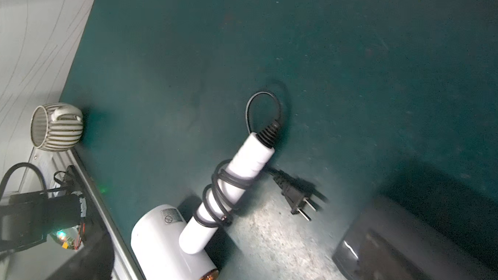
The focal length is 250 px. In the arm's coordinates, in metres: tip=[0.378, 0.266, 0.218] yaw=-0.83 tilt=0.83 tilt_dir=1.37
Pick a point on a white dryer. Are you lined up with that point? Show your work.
White dryer: pixel (161, 241)
Spot straight below the gripper: (338, 187)
Offset right in the picture ≈ -0.213 m
Offset up in the picture ≈ -0.074 m
Picture right, in the arm's axes = (cos(yaw), sin(yaw)) = (cos(-0.83), sin(-0.83)) = (0.675, -0.738)
Picture up, in the arm's axes = (-sin(yaw), cos(yaw)) = (0.738, 0.675)
Move = offset right * picture right + offset up * picture up = -0.213 * (0.675, -0.738) + (-0.074) * (0.738, 0.675) = (-0.198, 0.107) m
New position = tip + move = (0.378, 0.266) + (-0.198, 0.107) = (0.180, 0.373) m
Length of the move = sqrt((-0.198)^2 + 0.107^2) = 0.225 m
Lined up (within 0.02 m)? 0.225 >= 0.02, so no
